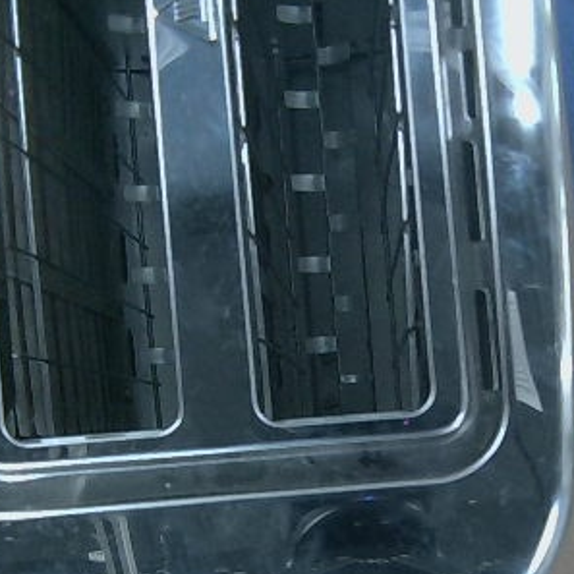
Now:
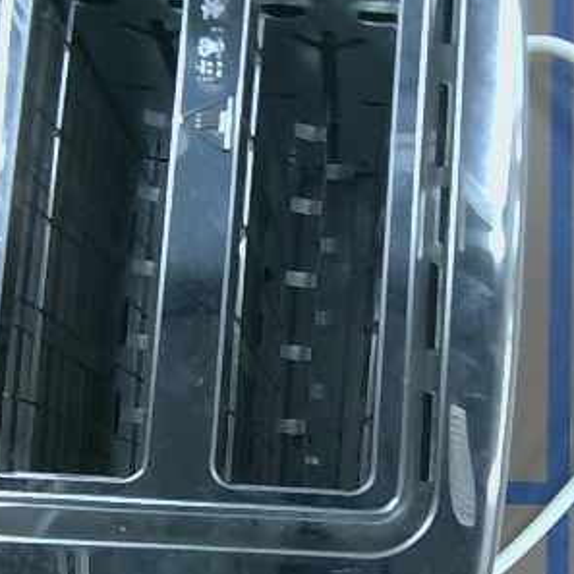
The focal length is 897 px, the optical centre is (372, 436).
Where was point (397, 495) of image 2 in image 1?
[462, 410]
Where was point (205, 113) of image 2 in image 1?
[183, 1]
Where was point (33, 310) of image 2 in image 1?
[27, 257]
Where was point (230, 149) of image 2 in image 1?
[218, 40]
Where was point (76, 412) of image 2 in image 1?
[90, 362]
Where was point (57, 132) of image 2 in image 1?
[16, 51]
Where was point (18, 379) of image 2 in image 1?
[25, 337]
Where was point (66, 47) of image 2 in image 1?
out of view
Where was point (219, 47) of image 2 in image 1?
out of view
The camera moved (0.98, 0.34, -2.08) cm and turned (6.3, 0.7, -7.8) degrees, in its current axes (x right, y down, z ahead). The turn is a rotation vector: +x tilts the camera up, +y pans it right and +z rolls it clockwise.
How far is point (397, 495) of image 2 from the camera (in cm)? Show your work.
Match in image 1: (462, 410)
Lens distortion: small
Corrected for the turn = (462, 410) rotated by (-6.3, -0.7, 7.8) degrees = (447, 520)
Disparity in x = 447 - 397 = 50 px
Pixels from centre = 447 - 372 = 75 px
Depth = (focal length * move right - pixels from centre * move ahead) / disparity = (897 * 0.98 - 75 * (-2.08)) / 50 = (879.06 - (-156)) / 50 = 1035.06 / 50 = 20.7 cm
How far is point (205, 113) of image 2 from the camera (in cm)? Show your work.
Match in image 1: (183, 1)
Lens distortion: small
Corrected for the turn = (183, 1) rotated by (-6.3, -0.7, 7.8) degrees = (232, 95)
Disparity in x = 232 - 205 = 27 px
Pixels from centre = 232 - 372 = -140 px
Depth = (focal length * move right - pixels from centre * move ahead) / disparity = (897 * 0.98 - (-140) * (-2.08)) / 27 = (879.06 - 291.2) / 27 = 587.86 / 27 = 21.8 cm
